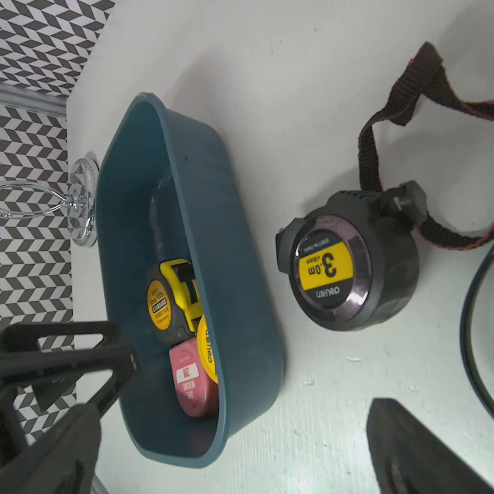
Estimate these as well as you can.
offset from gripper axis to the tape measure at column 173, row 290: left by 29 millimetres; down by 71 millimetres
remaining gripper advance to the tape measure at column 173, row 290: 151 millimetres
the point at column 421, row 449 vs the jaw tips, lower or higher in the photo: lower
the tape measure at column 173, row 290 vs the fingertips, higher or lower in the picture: higher
